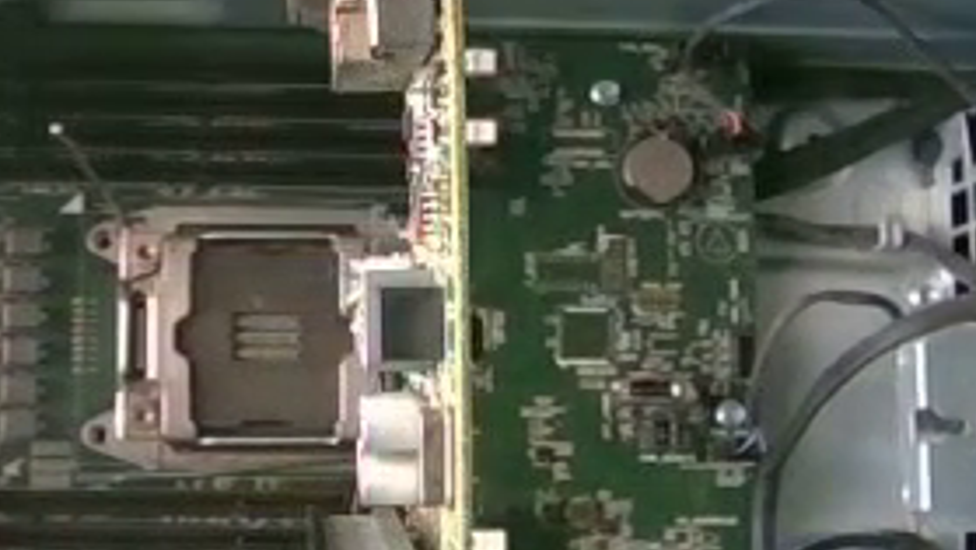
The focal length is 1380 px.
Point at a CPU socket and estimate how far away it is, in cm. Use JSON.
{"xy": [239, 369], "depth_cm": 39.1}
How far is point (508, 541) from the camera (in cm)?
39.2
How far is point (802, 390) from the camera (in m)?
0.407
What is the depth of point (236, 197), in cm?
39.8
